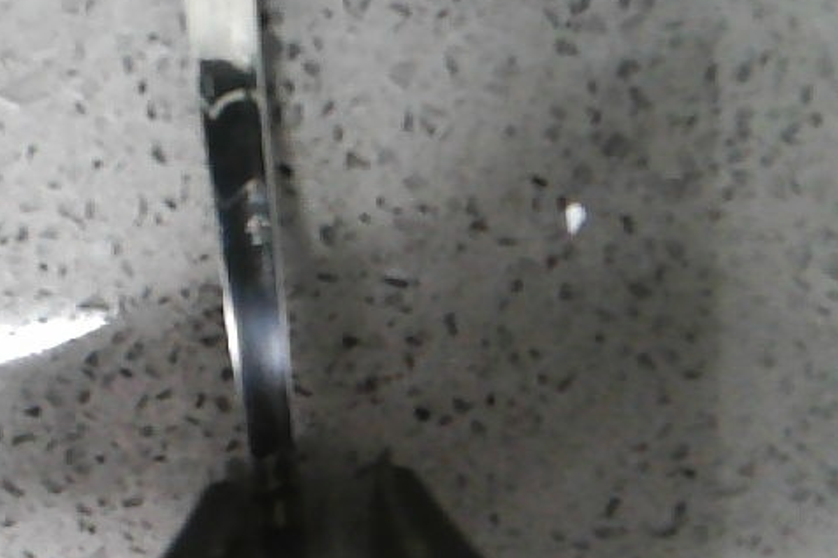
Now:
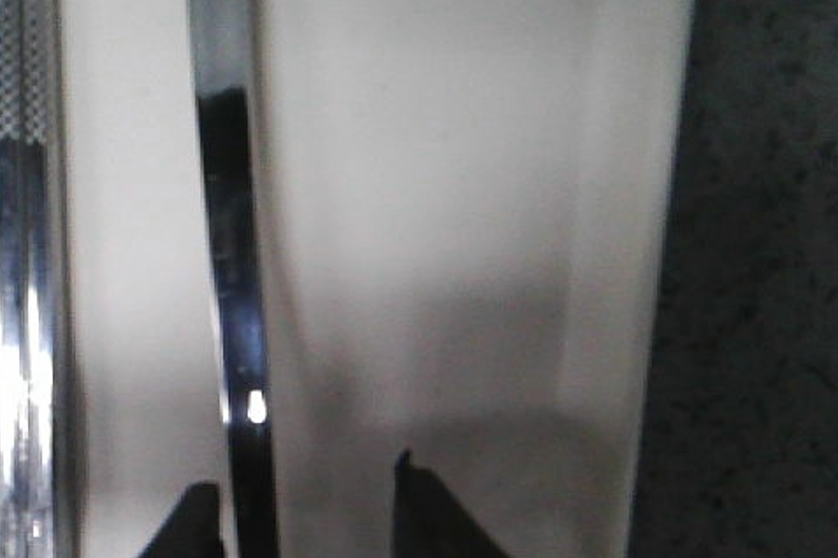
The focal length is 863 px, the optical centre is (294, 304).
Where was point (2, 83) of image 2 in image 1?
out of view
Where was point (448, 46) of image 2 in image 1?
out of view
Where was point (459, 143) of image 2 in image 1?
out of view
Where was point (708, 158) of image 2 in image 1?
out of view
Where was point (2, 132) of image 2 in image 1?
out of view
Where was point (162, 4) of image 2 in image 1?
out of view
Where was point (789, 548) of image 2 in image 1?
out of view
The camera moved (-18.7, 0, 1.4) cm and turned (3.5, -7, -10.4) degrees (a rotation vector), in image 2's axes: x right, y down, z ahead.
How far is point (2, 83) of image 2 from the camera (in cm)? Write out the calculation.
In image 1: out of view, so can't triangulate
Depth ≈ 12.8 cm
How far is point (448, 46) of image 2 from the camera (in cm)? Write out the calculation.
In image 1: out of view, so can't triangulate
Depth ≈ 11.9 cm
